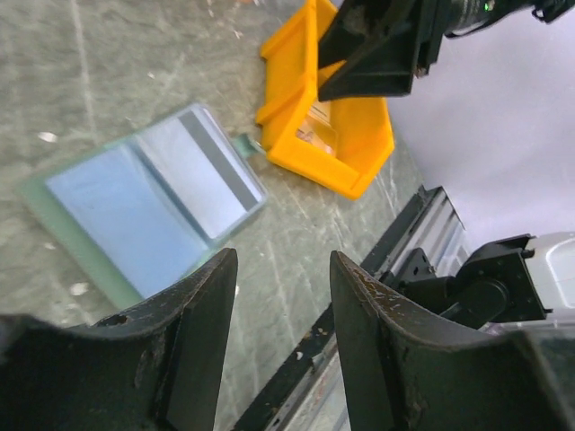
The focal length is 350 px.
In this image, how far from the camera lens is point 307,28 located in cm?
31.4

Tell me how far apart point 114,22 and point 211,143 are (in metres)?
0.121

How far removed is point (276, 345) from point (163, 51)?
26.0cm

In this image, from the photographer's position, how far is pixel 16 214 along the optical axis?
0.190m

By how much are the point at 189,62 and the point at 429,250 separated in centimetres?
40.8

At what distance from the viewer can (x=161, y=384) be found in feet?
0.230

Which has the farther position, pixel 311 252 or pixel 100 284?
pixel 311 252

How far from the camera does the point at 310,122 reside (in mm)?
370

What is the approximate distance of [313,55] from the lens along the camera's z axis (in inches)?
11.83

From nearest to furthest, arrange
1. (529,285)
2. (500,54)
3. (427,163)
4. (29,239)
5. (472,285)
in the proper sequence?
(29,239), (529,285), (472,285), (500,54), (427,163)

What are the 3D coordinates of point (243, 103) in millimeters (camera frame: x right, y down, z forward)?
(-41, -110, 339)

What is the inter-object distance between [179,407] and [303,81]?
0.266m

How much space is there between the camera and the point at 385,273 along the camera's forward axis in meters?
0.426

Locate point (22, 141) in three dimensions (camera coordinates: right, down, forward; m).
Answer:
(-0.154, -0.044, 0.203)

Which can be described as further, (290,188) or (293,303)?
(290,188)

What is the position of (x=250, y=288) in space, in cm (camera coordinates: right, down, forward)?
(-2.9, 5.7, 28.2)

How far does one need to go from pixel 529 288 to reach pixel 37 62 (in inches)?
15.90

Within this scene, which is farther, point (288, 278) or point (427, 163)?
point (427, 163)

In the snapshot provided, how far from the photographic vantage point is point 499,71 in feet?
1.651

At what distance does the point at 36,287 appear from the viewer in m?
0.187

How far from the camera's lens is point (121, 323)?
72 mm

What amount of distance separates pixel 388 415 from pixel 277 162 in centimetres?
25.3

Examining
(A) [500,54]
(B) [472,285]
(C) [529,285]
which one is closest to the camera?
(C) [529,285]
